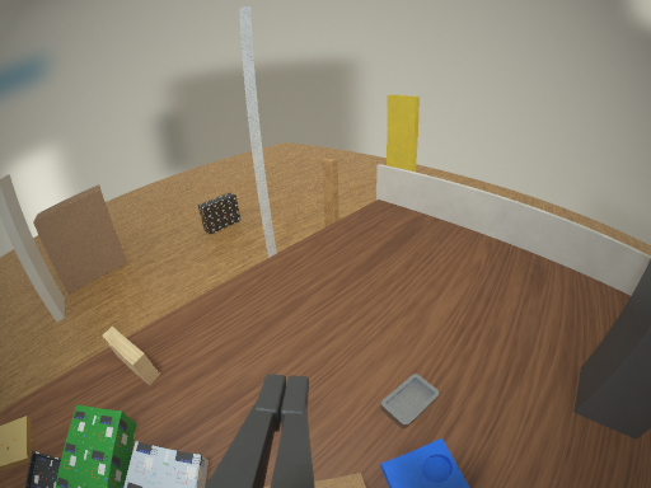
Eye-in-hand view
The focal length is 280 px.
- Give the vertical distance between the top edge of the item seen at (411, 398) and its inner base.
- 11 mm
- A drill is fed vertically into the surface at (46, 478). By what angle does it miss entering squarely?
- 0 degrees
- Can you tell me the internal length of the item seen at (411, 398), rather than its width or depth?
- 72 mm
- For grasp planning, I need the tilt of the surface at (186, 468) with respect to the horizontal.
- 0 degrees
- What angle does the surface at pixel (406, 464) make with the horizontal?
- 0 degrees
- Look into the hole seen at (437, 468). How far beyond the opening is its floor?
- 12 mm
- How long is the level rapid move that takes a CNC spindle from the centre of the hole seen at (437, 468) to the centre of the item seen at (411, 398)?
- 125 mm
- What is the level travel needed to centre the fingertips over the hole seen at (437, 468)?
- 152 mm
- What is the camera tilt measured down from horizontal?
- 31 degrees
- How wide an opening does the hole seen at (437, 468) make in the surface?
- 45 mm
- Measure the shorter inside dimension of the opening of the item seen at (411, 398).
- 45 mm
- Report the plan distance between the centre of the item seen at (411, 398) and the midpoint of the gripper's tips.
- 201 mm
